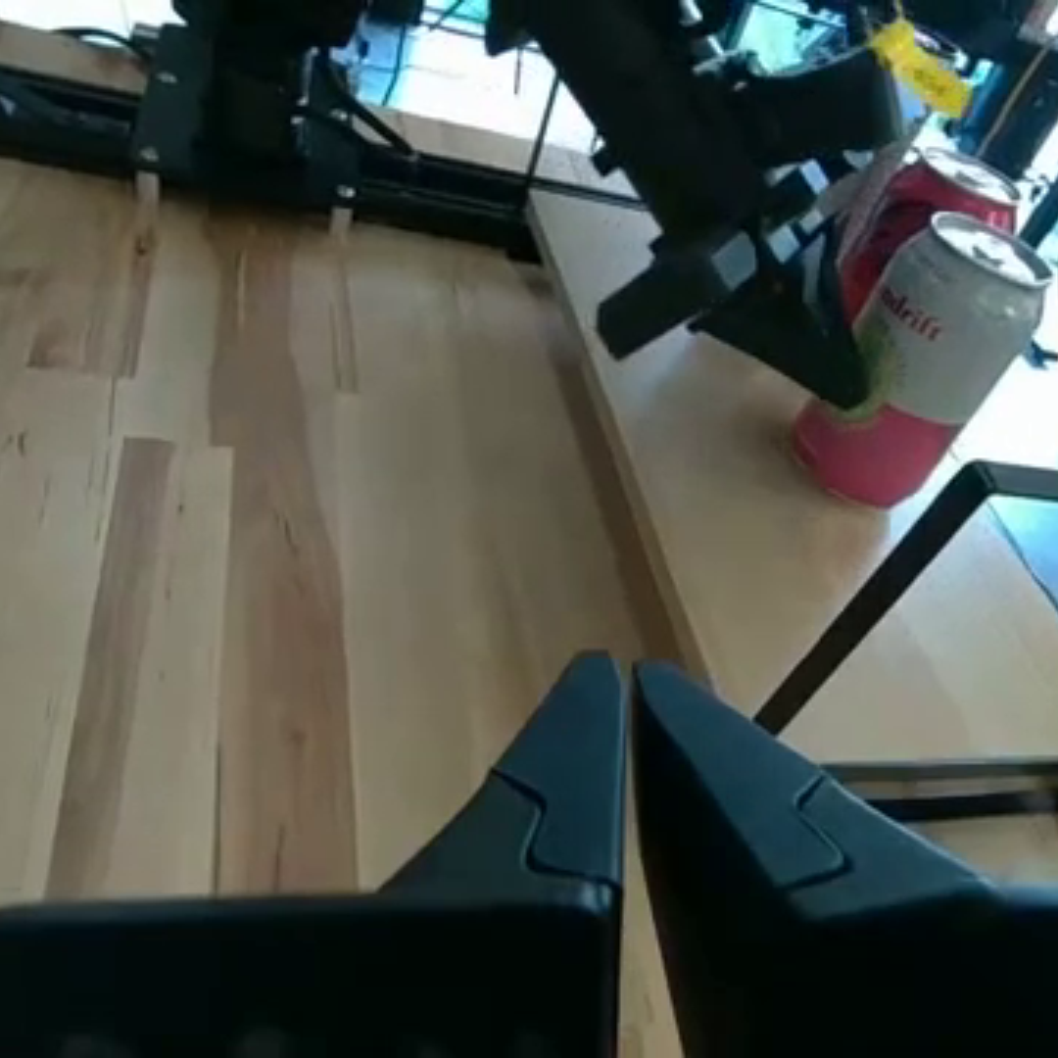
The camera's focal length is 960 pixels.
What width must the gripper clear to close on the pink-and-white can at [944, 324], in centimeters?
roughly 6.3 centimeters
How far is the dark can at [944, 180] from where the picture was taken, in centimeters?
roughly 43.6 centimeters
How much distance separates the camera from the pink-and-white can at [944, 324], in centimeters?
roughly 38.4 centimeters
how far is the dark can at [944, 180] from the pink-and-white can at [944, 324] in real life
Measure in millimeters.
roughly 96 millimeters
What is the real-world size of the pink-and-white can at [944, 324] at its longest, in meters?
roughly 0.130 meters
